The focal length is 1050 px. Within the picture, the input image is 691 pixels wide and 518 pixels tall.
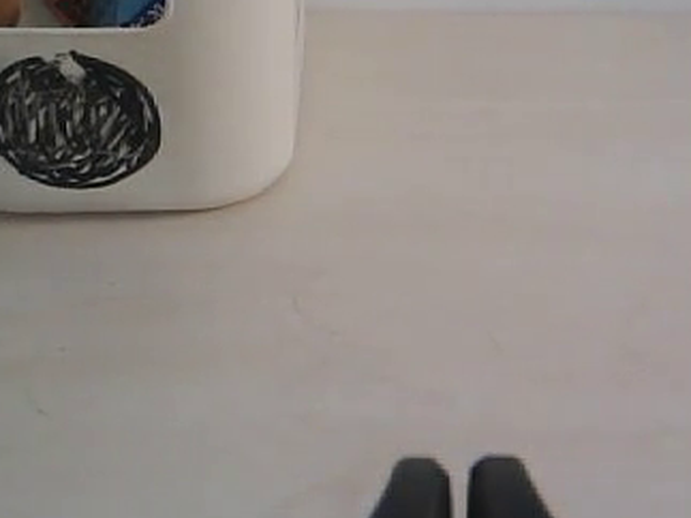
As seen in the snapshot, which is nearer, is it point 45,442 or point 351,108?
point 45,442

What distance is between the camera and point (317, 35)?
64.3 cm

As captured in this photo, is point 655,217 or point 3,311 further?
point 655,217

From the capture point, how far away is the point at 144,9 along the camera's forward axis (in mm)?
486

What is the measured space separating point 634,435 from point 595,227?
130 mm

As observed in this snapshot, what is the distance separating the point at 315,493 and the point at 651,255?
192mm

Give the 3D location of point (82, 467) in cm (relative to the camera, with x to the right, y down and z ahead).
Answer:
(-8.7, 7.0, 36.9)

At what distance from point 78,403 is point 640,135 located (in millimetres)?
309

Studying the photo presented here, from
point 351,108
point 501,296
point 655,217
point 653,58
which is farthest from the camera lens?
point 653,58

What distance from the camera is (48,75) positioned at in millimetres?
437

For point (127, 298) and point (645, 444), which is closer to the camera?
point (645, 444)

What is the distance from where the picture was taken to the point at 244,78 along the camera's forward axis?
45.1cm

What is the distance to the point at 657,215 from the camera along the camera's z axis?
0.477m

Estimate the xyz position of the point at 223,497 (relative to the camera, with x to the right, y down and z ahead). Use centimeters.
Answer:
(-3.9, 7.8, 35.4)

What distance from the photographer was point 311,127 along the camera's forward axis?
55.4 centimetres

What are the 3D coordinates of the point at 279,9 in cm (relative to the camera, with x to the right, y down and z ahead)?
(-2.7, -10.5, 45.1)

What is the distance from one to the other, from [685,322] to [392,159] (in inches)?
6.89

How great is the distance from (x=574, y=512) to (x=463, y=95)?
0.968ft

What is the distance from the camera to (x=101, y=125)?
1.484 feet

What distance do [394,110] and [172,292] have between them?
0.181m

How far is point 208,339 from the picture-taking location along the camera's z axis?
419 mm

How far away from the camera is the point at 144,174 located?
0.470m

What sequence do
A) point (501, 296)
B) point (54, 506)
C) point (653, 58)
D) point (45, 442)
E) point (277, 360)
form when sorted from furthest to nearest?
point (653, 58), point (501, 296), point (277, 360), point (45, 442), point (54, 506)
